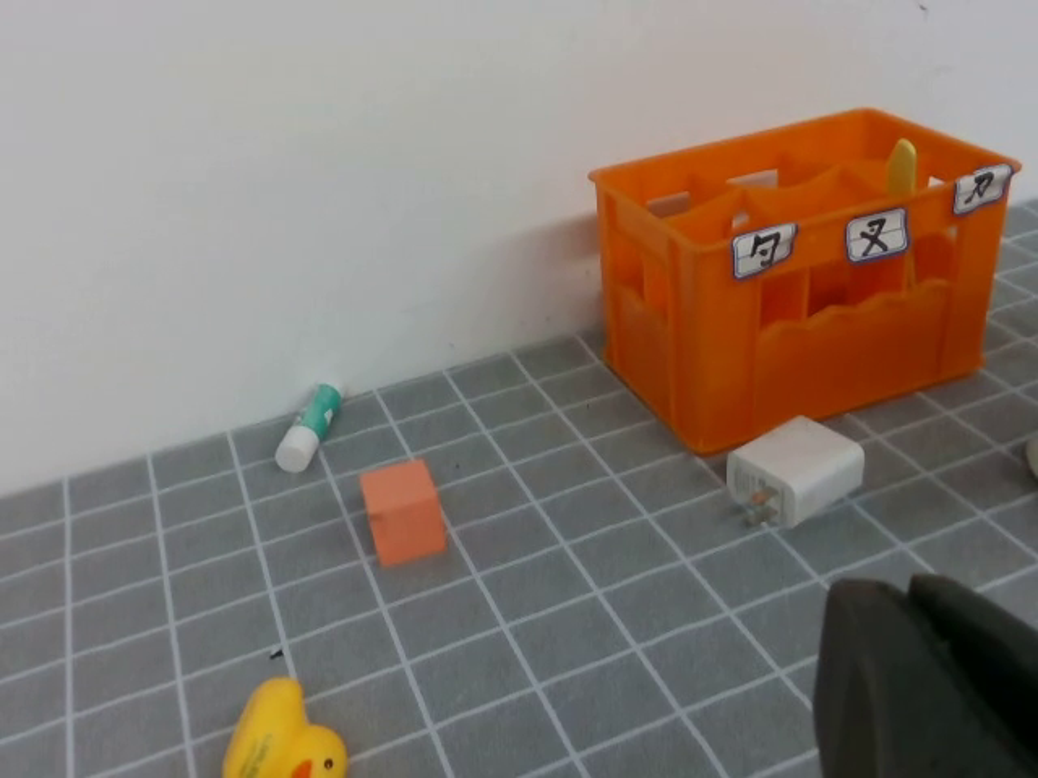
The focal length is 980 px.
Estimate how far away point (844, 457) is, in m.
0.513
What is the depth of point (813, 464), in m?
0.508
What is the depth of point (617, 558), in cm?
50.1
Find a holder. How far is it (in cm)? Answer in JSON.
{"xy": [844, 342], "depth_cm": 55.8}
